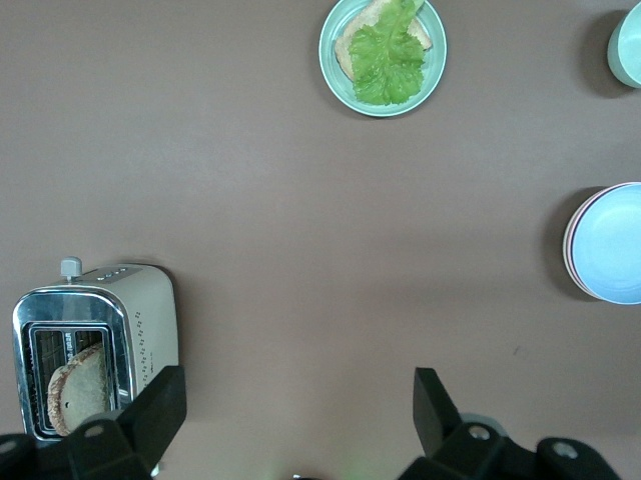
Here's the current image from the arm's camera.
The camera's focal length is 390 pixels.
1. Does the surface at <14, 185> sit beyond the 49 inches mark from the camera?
no
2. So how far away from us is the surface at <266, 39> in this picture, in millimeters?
Depth: 613 millimeters.
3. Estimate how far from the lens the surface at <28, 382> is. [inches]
About 19.8 inches.
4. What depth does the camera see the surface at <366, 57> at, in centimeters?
It's about 58.7 centimeters away.
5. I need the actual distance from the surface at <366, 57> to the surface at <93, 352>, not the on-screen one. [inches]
Best guess: 22.4 inches.
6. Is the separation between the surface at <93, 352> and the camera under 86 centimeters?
yes
